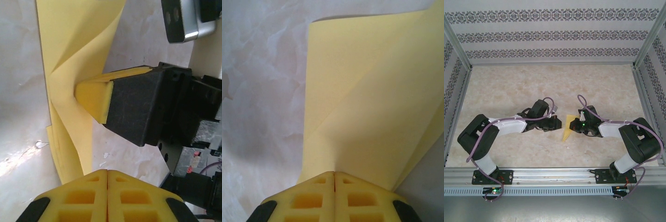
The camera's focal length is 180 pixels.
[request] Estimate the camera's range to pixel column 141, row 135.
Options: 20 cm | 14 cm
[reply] 14 cm
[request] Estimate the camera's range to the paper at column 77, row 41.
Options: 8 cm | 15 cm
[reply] 15 cm
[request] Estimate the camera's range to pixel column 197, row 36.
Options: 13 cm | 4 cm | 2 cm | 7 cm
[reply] 13 cm
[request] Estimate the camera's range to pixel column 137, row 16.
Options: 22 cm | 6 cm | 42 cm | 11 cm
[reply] 22 cm
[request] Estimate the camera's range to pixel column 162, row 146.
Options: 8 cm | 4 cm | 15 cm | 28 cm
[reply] 15 cm
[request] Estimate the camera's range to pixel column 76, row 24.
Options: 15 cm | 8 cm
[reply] 15 cm
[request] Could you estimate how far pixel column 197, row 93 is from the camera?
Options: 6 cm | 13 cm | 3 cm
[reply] 13 cm
